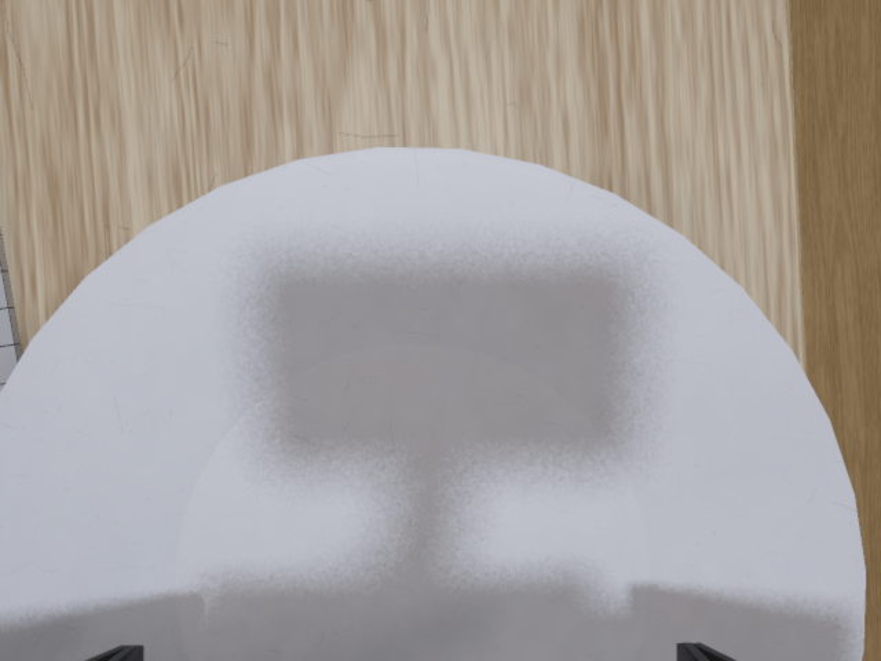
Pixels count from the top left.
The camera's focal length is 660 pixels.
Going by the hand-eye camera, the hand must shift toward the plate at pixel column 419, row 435 up.
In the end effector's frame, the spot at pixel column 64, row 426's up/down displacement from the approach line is 4 cm up.
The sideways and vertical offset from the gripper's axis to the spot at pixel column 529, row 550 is 3 cm to the right and 0 cm up.
